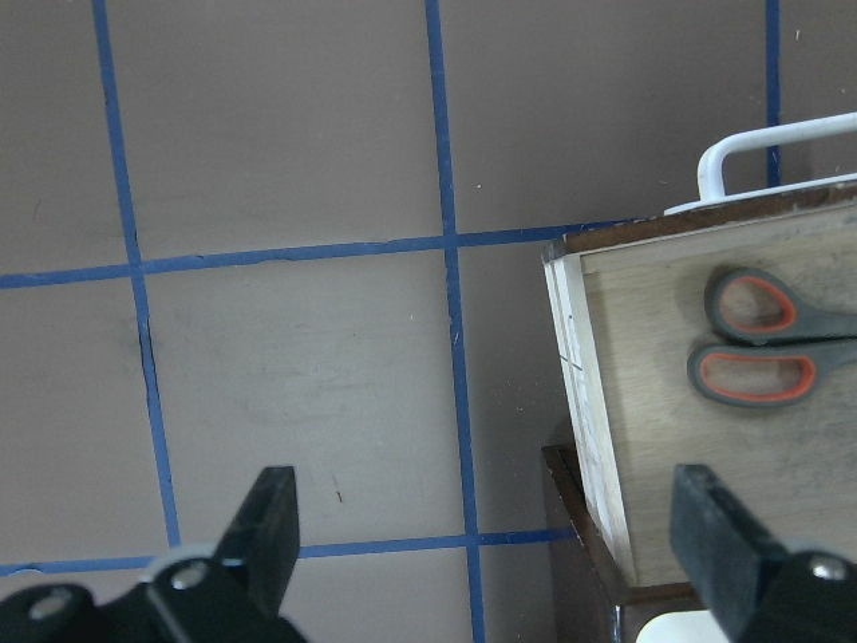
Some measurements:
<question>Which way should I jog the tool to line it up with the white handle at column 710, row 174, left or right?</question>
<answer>right</answer>
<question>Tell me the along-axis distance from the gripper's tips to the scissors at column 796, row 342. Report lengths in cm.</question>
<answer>19.7 centimetres</answer>
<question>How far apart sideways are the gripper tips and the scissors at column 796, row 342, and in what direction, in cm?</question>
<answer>18.4 centimetres right</answer>
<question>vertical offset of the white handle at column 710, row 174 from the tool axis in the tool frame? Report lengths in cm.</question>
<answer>7.7 centimetres up</answer>
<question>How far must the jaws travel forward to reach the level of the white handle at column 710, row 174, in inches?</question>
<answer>6.9 inches</answer>
